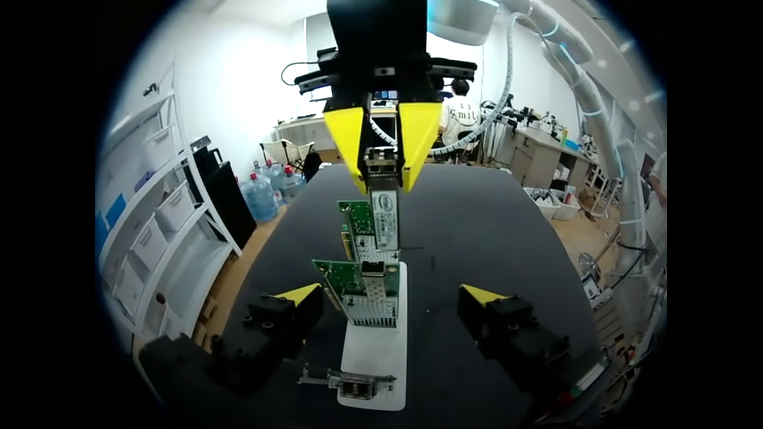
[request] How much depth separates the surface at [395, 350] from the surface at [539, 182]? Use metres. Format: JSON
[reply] {"estimate_m": 1.310}
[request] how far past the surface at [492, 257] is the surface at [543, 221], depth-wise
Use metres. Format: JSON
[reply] {"estimate_m": 0.070}
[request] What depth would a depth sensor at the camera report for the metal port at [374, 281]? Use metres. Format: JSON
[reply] {"estimate_m": 0.130}
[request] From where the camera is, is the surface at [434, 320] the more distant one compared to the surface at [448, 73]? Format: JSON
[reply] {"estimate": true}
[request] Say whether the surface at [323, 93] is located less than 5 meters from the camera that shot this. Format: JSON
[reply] {"estimate": true}
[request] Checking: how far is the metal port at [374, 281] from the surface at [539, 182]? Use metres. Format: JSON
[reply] {"estimate_m": 2.151}
